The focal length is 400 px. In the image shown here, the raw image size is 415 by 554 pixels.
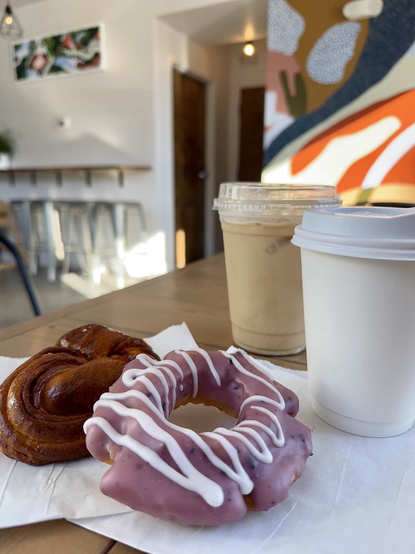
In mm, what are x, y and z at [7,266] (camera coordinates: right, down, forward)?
(-1249, -66, 2498)

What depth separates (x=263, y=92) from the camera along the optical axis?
4402 mm

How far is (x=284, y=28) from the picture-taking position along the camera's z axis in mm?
2443

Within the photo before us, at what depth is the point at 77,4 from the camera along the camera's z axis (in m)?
3.49

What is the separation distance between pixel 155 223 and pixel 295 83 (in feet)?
5.51

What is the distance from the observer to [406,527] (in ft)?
0.96

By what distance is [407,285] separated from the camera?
0.35 metres

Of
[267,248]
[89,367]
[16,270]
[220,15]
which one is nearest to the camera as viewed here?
[89,367]

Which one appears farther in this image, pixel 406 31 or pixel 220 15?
pixel 220 15

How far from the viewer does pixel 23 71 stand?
3918 millimetres

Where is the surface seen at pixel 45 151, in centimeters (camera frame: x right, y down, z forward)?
(-161, -125, 399)

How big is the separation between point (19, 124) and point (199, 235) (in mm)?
2156

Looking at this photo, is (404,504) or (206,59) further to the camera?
(206,59)

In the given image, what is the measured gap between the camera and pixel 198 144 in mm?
4156

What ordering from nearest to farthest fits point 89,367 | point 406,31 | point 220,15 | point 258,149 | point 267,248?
1. point 89,367
2. point 267,248
3. point 406,31
4. point 220,15
5. point 258,149

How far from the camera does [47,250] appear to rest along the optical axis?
3.98 meters

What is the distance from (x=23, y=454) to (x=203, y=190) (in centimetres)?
422

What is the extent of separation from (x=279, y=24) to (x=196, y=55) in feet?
5.30

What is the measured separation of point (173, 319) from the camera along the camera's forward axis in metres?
0.75

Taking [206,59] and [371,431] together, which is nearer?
[371,431]

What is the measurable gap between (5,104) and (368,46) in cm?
356

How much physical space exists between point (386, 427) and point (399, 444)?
0.06 feet

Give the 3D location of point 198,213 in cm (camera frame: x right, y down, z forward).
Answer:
(-10, -69, 434)
